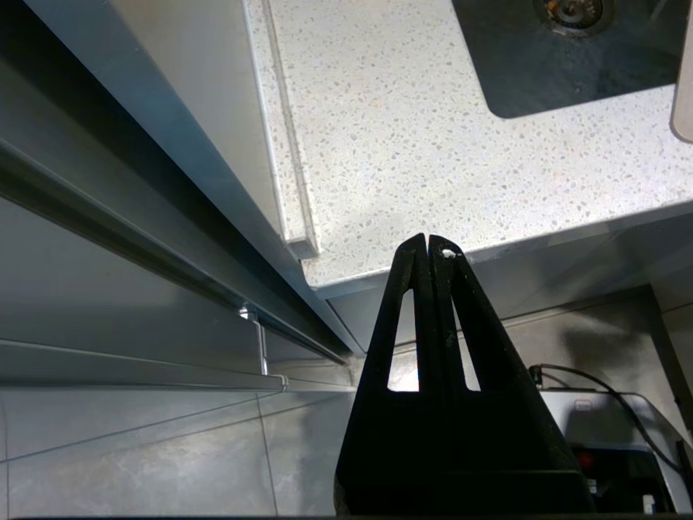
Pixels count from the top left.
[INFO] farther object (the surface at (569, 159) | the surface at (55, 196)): the surface at (569, 159)
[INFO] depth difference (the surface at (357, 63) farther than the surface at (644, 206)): 5.8 centimeters
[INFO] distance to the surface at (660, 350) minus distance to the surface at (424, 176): 75.6 centimeters
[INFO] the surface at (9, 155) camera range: 14.2 centimeters
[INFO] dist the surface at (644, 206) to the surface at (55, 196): 36.5 centimeters
